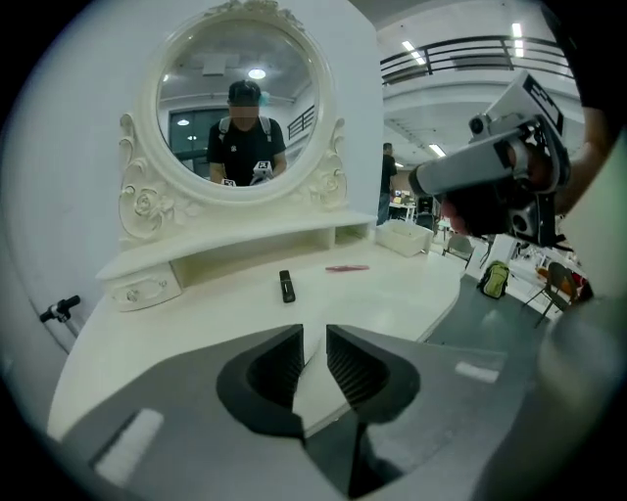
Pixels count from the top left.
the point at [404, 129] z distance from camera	257 cm
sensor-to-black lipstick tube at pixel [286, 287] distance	25 cm
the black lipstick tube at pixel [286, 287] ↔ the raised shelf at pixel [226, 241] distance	15 cm
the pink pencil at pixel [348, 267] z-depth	34 cm
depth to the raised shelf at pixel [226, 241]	26 cm
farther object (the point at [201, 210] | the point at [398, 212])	the point at [398, 212]
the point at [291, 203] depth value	42 cm
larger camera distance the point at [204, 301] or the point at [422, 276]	the point at [422, 276]
